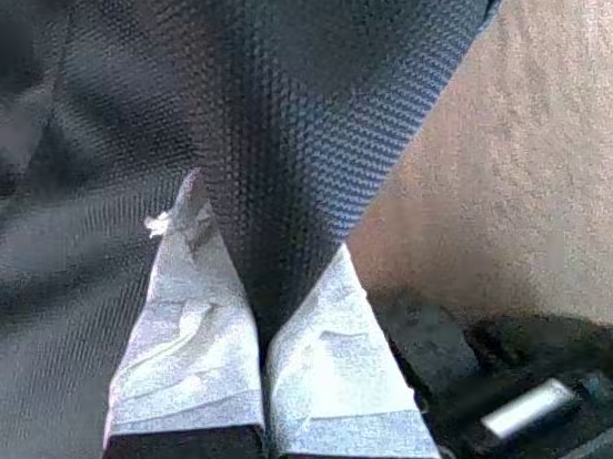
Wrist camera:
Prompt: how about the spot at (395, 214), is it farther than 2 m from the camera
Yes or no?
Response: No

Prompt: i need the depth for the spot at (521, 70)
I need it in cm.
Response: 71.0 cm

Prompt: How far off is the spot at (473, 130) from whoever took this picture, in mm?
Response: 712 mm

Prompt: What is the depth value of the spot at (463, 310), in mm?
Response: 814 mm

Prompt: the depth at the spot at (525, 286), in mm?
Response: 848 mm

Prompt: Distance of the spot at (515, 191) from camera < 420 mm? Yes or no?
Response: No

